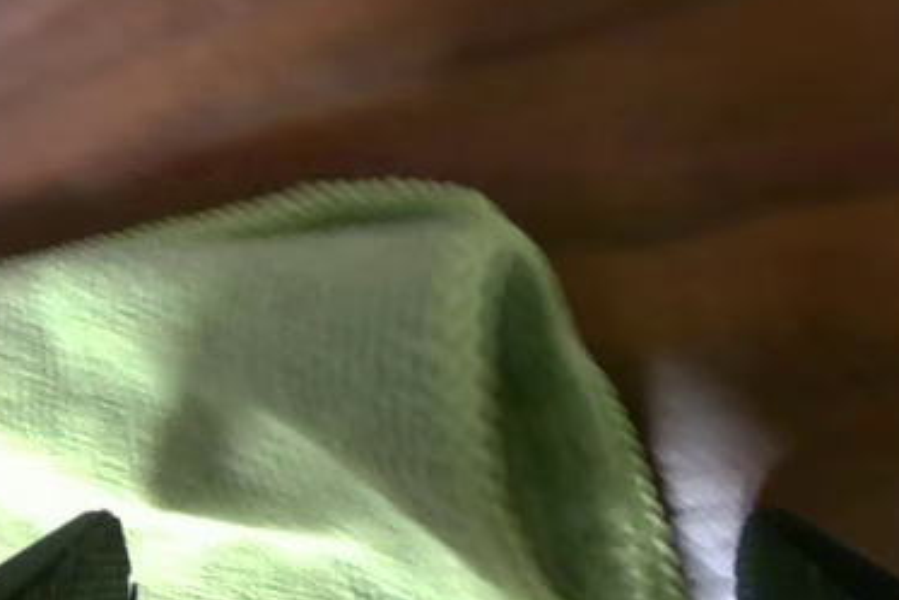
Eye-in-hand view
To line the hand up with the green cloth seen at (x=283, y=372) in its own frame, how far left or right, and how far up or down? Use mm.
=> 16 mm to the left, then 24 mm up.
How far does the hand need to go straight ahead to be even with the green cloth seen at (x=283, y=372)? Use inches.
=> About 0.2 in.
